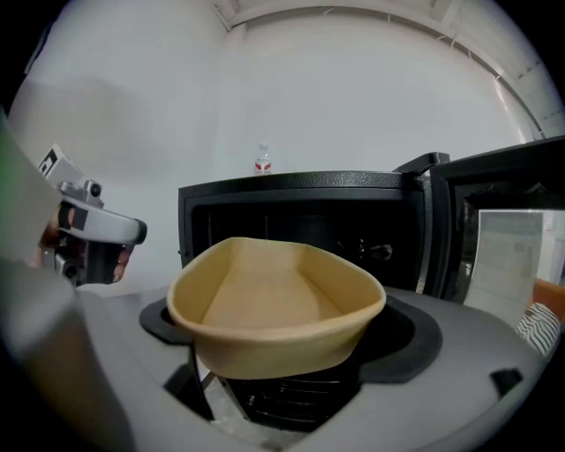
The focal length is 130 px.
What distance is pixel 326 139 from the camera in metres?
0.460

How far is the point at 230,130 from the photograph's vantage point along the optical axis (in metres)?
0.543

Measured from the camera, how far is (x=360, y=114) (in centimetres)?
41.6

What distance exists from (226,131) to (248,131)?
12.6 cm

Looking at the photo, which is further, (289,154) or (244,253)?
(289,154)

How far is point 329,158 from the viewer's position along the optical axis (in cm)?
46.5

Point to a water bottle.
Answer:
[261,161]

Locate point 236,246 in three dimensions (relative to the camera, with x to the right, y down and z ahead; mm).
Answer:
(-58, 29, 157)

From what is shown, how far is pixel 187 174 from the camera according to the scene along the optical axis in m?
0.518

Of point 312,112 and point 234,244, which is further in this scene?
point 312,112

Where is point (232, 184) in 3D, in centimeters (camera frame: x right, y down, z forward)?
(-6.9, -5.2, 17.2)

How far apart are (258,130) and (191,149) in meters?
0.336

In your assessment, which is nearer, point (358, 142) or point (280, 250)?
point (280, 250)

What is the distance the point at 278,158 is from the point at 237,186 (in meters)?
0.400

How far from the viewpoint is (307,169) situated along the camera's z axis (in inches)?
19.12

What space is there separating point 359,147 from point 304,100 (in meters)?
0.324

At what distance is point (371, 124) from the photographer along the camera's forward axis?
0.412m

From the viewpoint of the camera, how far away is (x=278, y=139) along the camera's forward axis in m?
0.501

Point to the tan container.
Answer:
(273, 301)

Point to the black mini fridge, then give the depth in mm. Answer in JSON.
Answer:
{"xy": [291, 190], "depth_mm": 155}
